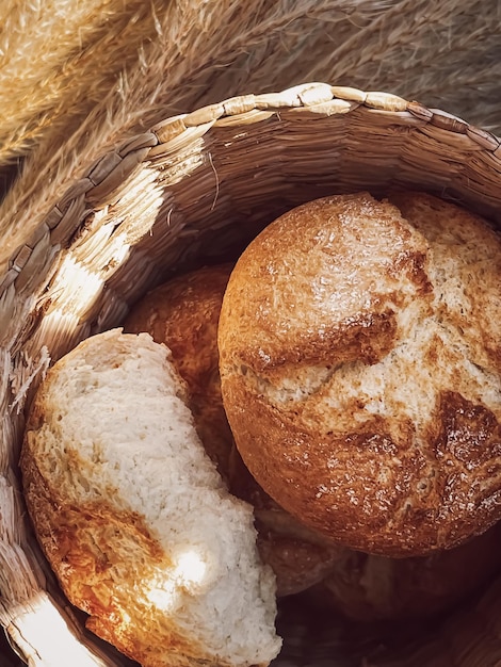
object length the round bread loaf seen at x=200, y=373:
4 inches
